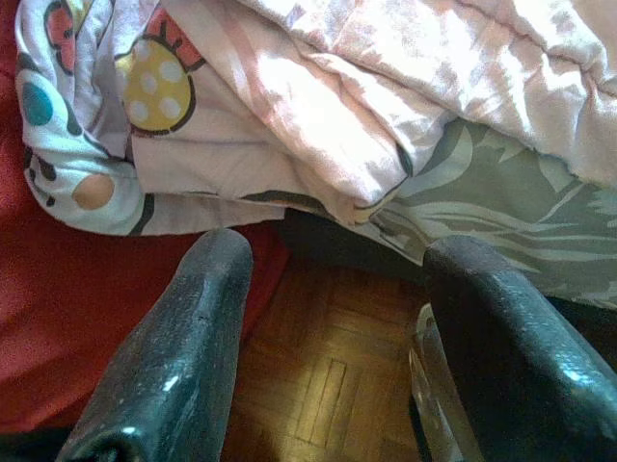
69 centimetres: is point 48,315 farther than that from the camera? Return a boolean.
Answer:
false
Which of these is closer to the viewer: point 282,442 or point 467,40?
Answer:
point 467,40
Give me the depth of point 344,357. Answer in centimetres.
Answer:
61
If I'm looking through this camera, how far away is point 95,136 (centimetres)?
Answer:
32
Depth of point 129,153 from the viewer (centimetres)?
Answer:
33
